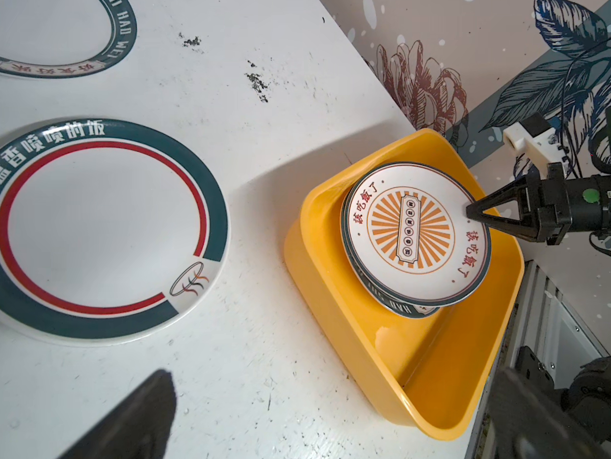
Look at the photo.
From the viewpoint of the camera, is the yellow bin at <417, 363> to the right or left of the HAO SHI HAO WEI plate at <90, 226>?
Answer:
Right.
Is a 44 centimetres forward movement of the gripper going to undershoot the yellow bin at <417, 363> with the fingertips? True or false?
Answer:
False.
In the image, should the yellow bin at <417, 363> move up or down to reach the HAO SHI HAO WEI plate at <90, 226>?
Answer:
Up.
